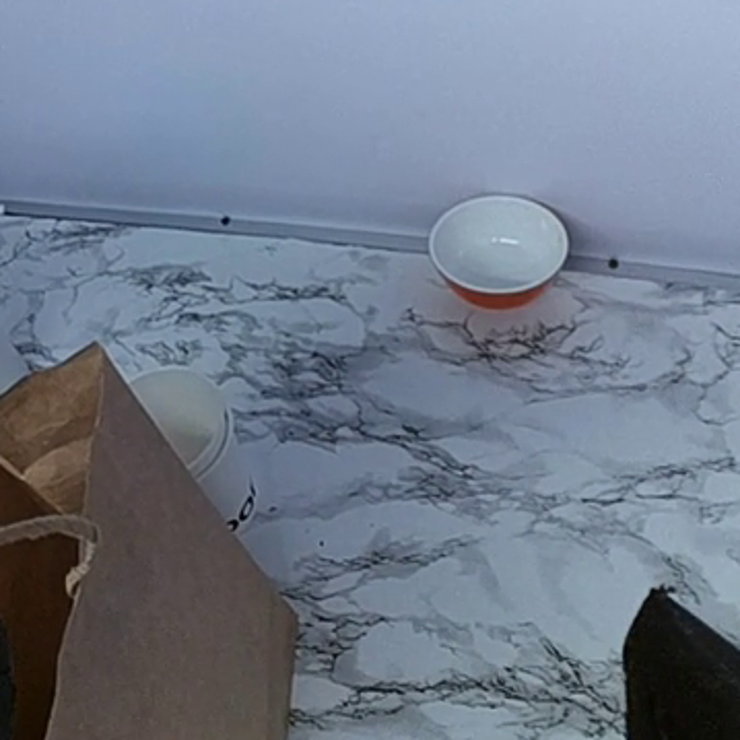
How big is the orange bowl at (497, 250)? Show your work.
Actual size ≈ 12.0 cm
Opposite edges: (427, 246), (567, 246)
Size in the image = 567 - 427 = 140 px
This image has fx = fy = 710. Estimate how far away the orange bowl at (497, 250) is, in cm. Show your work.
Distance = focal length × actual size / size in the image = 710 × 12.0 / 140 = 60.9 cm
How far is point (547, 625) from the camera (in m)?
0.42
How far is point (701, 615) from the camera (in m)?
0.39
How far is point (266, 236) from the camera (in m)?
0.73
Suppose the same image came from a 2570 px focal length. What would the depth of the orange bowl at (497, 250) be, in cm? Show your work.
Distance = focal length × actual size / size in the image = 2570 × 12.0 / 140 = 220.3 cm
